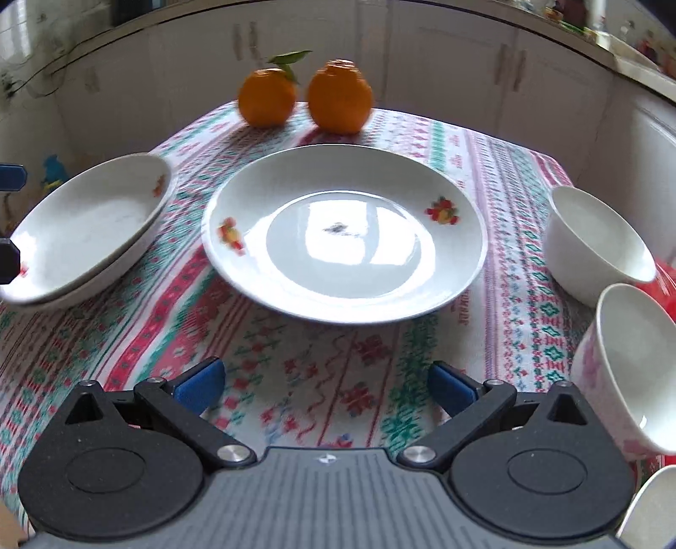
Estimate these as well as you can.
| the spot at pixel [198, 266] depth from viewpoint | 0.203 metres |
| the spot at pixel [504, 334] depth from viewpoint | 0.171 metres |
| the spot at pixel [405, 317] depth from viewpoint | 0.141 metres |
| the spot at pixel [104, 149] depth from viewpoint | 1.220 metres |
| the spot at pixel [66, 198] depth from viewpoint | 0.227 metres |
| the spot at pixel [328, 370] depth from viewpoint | 0.157 metres |
